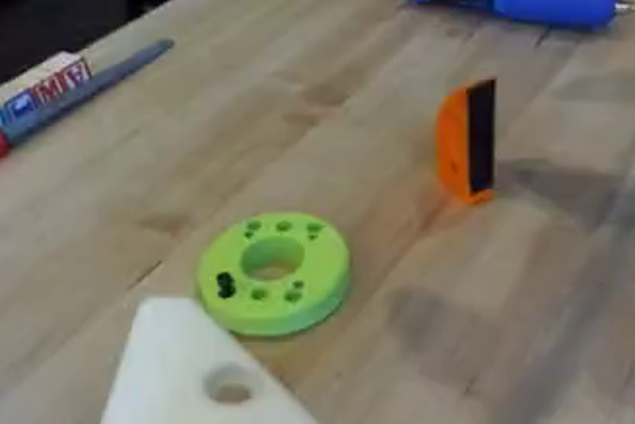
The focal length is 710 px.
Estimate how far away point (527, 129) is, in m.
0.515
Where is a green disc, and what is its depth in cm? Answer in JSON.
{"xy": [272, 267], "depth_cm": 43.0}
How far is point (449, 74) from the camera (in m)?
0.591
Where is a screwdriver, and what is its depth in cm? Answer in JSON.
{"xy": [569, 0], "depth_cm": 60.1}
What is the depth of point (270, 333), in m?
0.381
